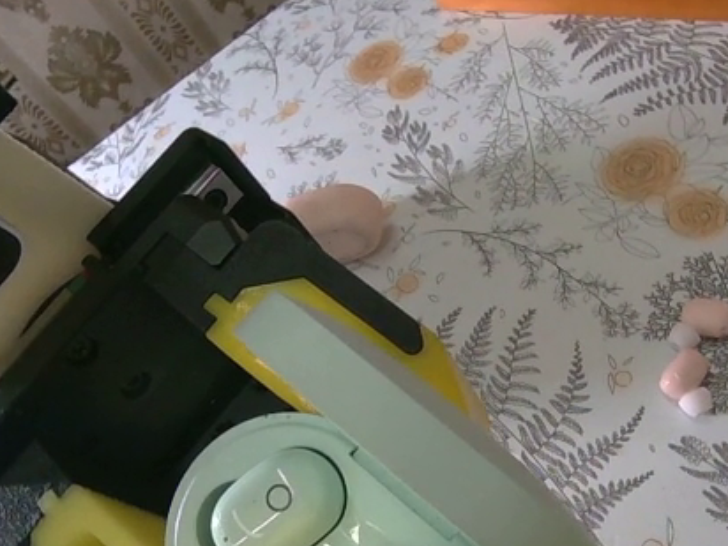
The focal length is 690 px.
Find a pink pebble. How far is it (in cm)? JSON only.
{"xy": [688, 370], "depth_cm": 27.2}
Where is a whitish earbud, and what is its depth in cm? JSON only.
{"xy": [283, 504], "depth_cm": 10.2}
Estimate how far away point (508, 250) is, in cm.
35.0
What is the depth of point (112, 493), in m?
0.139
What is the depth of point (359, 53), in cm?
47.9
